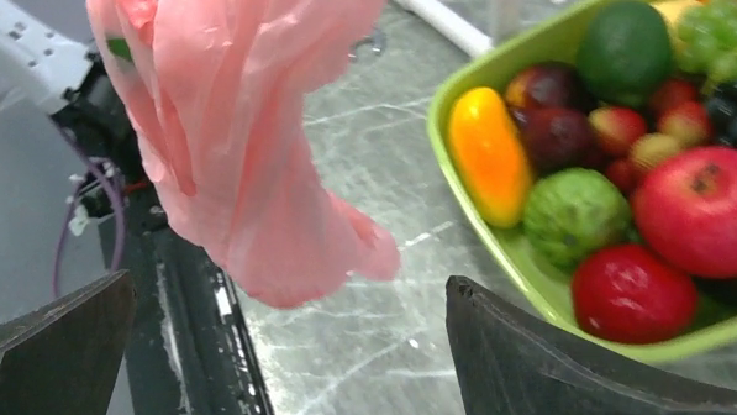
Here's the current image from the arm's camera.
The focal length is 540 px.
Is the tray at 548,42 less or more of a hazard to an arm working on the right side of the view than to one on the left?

More

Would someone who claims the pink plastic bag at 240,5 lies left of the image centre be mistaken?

No

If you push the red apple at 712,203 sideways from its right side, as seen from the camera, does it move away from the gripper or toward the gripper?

Toward the gripper

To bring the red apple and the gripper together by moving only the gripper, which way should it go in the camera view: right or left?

Right

